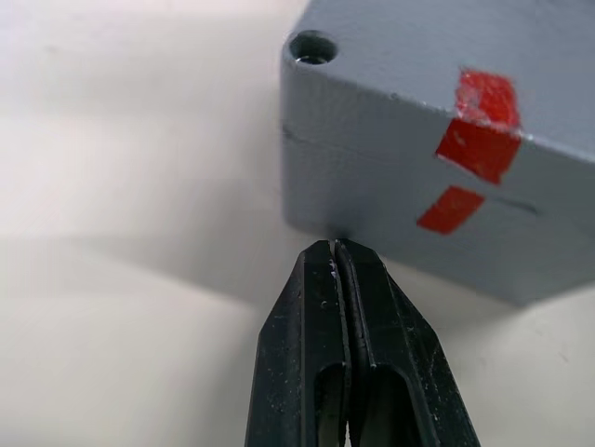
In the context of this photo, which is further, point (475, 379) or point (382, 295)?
point (475, 379)

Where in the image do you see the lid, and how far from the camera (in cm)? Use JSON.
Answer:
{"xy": [313, 47], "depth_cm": 6.1}

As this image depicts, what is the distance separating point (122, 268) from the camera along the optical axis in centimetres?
9.8

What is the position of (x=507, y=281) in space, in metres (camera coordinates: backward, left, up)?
(-0.094, -0.054, -0.015)

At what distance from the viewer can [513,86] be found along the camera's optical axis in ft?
0.203

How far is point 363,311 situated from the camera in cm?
6.5

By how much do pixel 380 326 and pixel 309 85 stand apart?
0.138 ft

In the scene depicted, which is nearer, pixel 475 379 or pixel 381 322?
pixel 381 322

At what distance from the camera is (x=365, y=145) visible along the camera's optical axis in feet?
0.218

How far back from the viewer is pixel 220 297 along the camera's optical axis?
0.314 ft

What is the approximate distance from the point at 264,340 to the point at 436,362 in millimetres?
29

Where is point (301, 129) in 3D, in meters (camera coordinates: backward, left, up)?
(-0.068, -0.001, 0.017)

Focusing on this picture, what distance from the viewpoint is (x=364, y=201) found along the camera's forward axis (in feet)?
0.262

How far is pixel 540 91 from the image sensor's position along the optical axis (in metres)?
0.062

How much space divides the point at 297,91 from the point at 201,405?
70 millimetres

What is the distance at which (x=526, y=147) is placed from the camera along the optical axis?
5.7cm

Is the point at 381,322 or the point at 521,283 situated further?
the point at 521,283

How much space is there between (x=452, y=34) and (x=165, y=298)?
0.287 feet
